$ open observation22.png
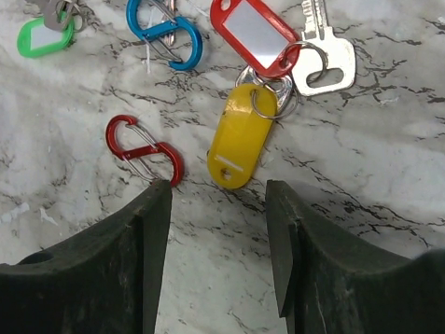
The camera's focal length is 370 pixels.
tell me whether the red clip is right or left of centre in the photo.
left
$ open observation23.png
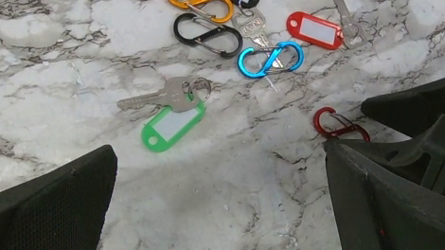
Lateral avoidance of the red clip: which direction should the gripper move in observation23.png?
left
